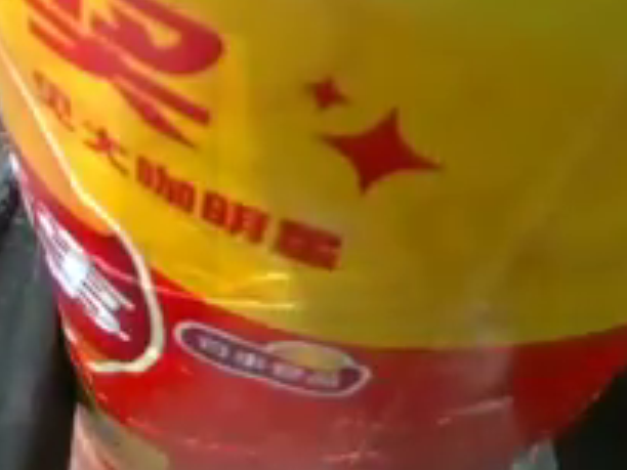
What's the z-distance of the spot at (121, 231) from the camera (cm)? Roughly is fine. 6
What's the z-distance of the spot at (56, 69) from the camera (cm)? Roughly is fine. 5
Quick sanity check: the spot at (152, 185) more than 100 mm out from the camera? no
